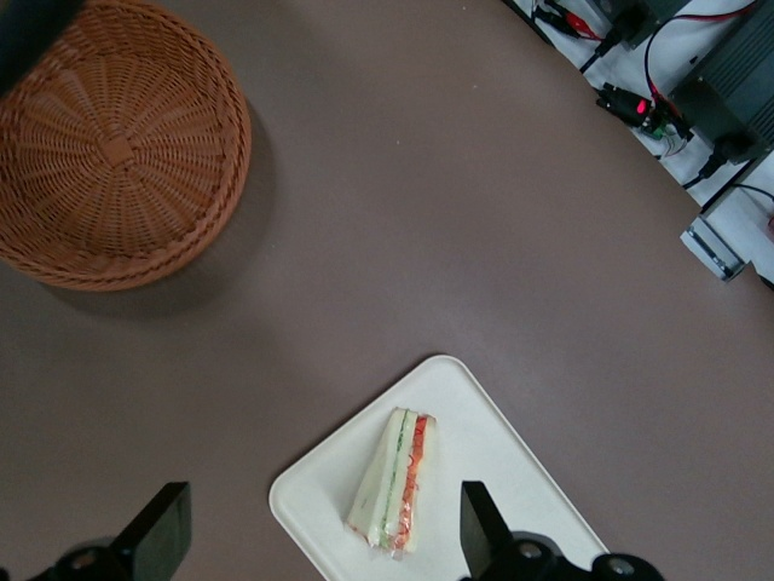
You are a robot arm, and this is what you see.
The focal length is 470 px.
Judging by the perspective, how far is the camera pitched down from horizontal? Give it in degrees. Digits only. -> 85
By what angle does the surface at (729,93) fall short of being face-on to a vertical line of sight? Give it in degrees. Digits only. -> 3
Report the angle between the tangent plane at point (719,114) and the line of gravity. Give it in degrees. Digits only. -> 2
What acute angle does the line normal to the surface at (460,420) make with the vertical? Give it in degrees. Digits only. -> 0
